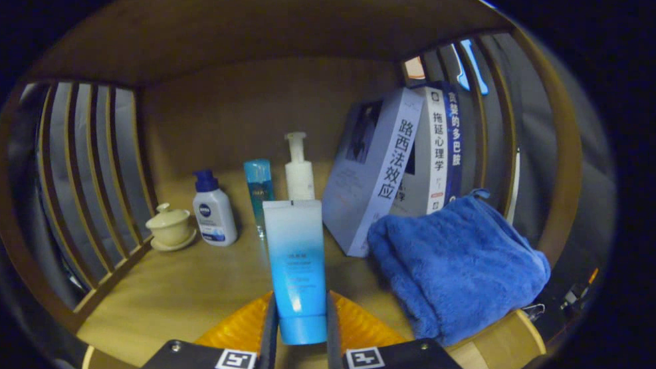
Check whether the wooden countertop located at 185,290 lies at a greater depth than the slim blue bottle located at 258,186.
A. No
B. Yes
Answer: A
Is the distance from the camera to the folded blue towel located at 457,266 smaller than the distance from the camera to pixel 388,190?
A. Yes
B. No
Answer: A
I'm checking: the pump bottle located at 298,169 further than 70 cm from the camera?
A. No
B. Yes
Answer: A
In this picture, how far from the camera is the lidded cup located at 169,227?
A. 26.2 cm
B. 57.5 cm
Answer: A
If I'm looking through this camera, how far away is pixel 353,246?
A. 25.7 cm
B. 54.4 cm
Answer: A
